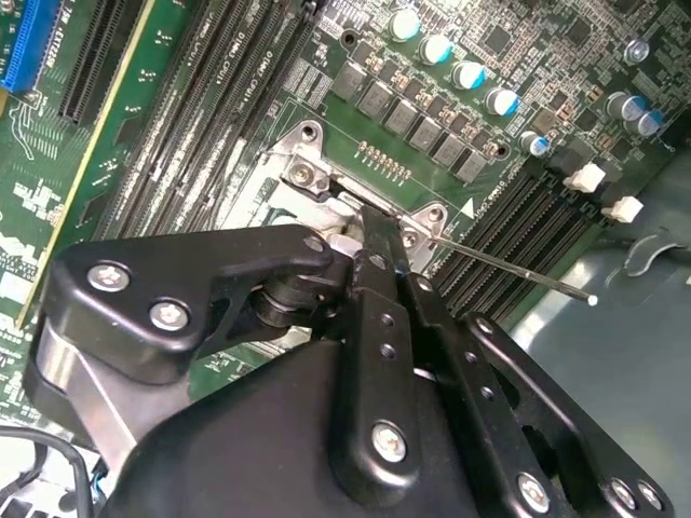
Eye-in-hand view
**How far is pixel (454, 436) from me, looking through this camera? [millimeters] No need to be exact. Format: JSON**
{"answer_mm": 78}

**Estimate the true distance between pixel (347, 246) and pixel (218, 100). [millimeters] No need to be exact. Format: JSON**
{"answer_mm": 66}

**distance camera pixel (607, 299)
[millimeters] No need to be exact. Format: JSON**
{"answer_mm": 162}

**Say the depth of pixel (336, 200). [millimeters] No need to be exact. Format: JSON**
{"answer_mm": 156}

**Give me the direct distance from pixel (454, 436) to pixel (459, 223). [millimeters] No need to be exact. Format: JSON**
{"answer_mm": 104}

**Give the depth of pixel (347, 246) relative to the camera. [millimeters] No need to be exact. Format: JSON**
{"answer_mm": 133}

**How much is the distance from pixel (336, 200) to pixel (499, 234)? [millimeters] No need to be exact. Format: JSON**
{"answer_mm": 67}

